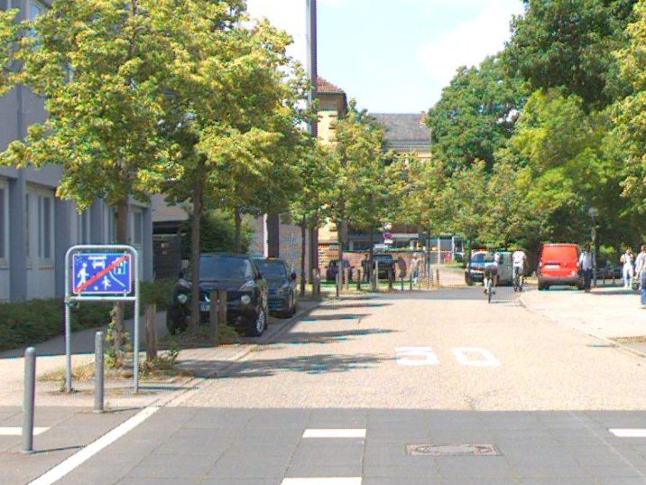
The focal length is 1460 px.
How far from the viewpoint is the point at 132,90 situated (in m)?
19.0

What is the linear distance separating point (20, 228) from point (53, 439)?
22046mm

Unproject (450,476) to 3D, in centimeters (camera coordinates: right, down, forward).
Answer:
(91, 161, 1046)

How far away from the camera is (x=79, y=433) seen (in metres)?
13.2

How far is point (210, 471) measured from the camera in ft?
35.7

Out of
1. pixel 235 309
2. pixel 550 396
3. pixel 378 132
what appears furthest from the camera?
pixel 378 132

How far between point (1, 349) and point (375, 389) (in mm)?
8876

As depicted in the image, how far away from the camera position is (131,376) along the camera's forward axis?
61.3 feet

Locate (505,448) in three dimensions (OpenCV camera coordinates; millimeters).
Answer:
(1514, 1637, 12076)

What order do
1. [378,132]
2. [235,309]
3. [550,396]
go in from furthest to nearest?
1. [378,132]
2. [235,309]
3. [550,396]

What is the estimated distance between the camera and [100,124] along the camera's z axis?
17566mm

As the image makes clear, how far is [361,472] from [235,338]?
54.6 feet

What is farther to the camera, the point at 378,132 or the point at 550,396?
the point at 378,132

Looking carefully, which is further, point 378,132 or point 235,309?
point 378,132

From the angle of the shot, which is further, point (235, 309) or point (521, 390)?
point (235, 309)

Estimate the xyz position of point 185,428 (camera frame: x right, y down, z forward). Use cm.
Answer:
(-122, 160, 1345)

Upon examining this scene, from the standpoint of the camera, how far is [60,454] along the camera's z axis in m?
11.7

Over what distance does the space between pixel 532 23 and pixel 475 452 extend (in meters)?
36.2

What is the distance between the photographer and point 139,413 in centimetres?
1469

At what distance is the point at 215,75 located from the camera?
18.0 metres

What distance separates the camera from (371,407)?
15172mm

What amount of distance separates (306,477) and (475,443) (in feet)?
8.03

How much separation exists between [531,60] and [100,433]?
112 ft
